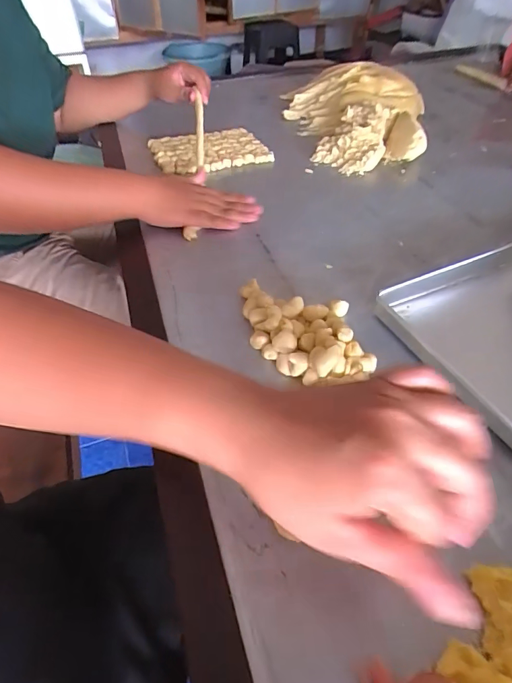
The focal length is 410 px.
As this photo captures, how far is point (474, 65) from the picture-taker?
1063 millimetres

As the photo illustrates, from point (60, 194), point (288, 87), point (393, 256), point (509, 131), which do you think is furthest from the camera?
point (288, 87)

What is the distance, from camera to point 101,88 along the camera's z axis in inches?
32.08

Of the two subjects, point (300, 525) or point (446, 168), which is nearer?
point (300, 525)

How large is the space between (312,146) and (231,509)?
2.243ft

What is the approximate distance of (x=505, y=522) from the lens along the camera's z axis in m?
0.302

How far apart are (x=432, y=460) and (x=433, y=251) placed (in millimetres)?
398

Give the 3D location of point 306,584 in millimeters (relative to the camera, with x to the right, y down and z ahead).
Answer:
(34, 166, 276)

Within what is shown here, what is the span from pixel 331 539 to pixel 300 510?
0.021 m

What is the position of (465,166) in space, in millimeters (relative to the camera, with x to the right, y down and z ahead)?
(350, -292, 676)

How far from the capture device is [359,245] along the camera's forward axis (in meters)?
0.540

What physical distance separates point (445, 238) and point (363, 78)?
48.7 centimetres

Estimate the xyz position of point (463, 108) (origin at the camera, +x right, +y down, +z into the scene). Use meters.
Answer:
(0.479, -0.538, 0.934)

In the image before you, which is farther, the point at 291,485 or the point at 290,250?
the point at 290,250

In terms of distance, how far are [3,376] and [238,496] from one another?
0.616 feet

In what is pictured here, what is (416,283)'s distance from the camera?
0.455m

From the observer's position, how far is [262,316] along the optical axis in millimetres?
434

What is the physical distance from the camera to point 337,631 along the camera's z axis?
25.7 cm

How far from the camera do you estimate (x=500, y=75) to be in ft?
3.003

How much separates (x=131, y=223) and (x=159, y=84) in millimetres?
377

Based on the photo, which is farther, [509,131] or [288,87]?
[288,87]

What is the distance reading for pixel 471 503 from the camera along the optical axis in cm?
21.0

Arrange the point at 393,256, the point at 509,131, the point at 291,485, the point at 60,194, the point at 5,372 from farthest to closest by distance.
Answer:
the point at 509,131 → the point at 393,256 → the point at 60,194 → the point at 5,372 → the point at 291,485
